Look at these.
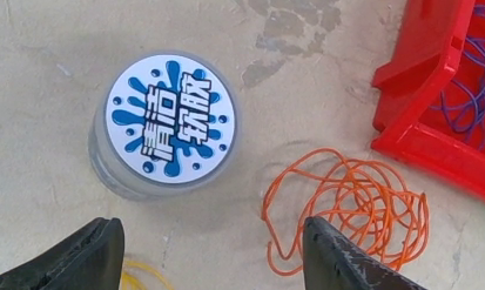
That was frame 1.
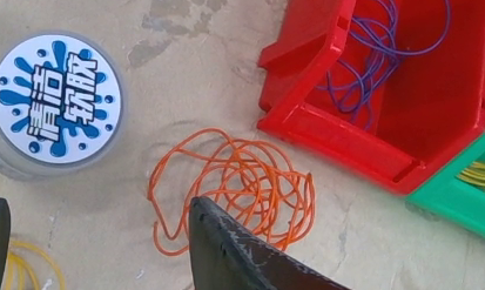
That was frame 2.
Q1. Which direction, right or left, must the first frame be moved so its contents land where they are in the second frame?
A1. left

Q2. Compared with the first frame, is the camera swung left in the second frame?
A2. no

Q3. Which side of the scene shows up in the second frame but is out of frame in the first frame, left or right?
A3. right

